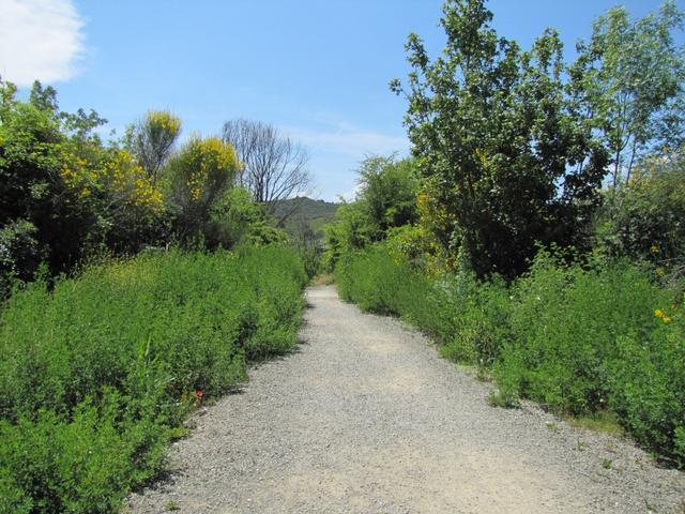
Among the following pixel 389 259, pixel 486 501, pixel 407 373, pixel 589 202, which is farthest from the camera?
pixel 389 259

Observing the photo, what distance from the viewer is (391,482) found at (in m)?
3.99

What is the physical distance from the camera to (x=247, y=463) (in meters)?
4.35

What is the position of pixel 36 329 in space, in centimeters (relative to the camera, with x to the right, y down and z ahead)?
(-304, 72, 498)

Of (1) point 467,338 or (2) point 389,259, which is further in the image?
(2) point 389,259

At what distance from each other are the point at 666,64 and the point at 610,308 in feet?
42.7

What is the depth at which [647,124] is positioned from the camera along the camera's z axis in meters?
15.9

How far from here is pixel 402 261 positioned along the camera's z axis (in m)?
14.8

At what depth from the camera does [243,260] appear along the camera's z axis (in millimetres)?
13609

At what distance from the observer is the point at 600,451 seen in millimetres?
4648

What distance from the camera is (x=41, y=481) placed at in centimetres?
322

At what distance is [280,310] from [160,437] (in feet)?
20.2

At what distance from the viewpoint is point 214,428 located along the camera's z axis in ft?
16.8

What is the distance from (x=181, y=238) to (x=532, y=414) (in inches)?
615

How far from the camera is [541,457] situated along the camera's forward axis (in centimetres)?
454

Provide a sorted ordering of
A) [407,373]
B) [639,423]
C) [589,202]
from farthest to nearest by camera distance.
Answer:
[589,202] > [407,373] > [639,423]

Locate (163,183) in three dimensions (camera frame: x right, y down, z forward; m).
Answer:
(-6.84, -2.80, 19.09)

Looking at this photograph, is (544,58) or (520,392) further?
(544,58)

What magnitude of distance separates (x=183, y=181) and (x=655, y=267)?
16692 millimetres

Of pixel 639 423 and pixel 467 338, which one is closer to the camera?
pixel 639 423

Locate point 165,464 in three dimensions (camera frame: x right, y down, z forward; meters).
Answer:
(-1.46, 1.71, 4.13)

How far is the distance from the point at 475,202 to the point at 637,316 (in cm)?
523

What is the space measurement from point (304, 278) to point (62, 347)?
1649cm
